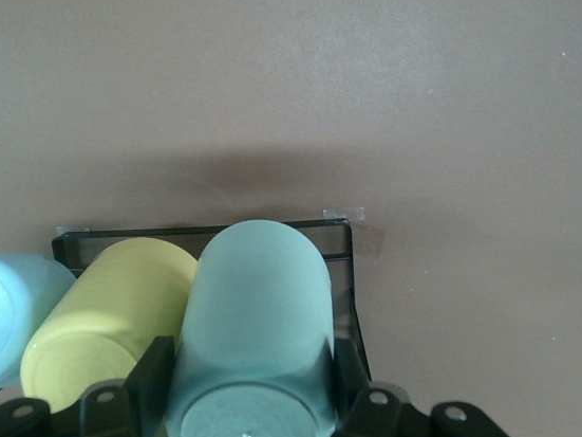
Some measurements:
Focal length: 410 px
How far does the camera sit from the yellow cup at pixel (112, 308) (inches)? 6.5 in
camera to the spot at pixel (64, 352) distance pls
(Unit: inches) 6.3 in
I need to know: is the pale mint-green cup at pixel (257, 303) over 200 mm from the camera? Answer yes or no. no
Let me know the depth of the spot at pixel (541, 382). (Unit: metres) 0.339 m
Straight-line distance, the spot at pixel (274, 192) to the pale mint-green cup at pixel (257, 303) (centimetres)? 16.1 cm
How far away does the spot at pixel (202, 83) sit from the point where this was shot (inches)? 11.2 in
